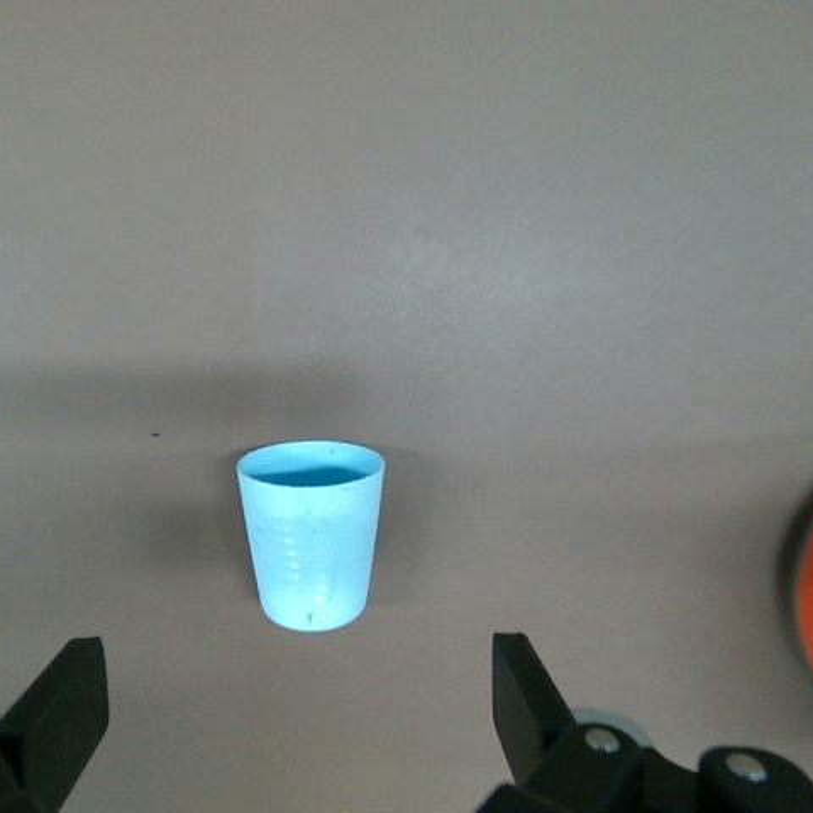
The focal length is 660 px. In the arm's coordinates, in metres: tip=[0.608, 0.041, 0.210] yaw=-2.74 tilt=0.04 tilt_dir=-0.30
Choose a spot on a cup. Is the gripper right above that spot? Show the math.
Cup: pixel (312, 536)
Going straight down, the gripper lands at: (325, 514)
Offset right in the image ≈ -0.006 m
Offset up in the image ≈ -0.011 m
Image right, in the arm's axes = (cos(yaw), sin(yaw)) = (cos(-2.74), sin(-2.74)) = (-0.920, -0.391)
Image up, in the arm's axes = (-sin(yaw), cos(yaw)) = (0.391, -0.920)
Move = offset right × image right + offset up × image up = -0.006 × (-0.920, -0.391) + (-0.011) × (0.391, -0.920) = (0.001, 0.012) m
New position = tip + move = (0.608, 0.041) + (0.001, 0.012) = (0.609, 0.053) m
Length of the move = √(0.001² + 0.012²) = 0.012 m
Lined up (within 0.02 m)? 0.012 < 0.02, so yes
